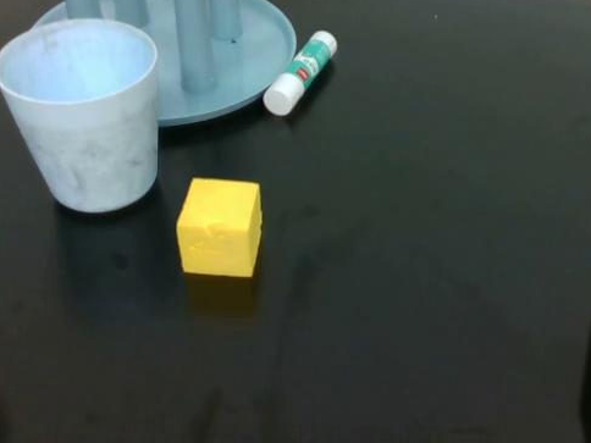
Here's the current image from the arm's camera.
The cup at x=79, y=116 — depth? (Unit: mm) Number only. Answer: 343
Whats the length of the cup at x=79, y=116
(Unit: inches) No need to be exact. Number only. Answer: 4
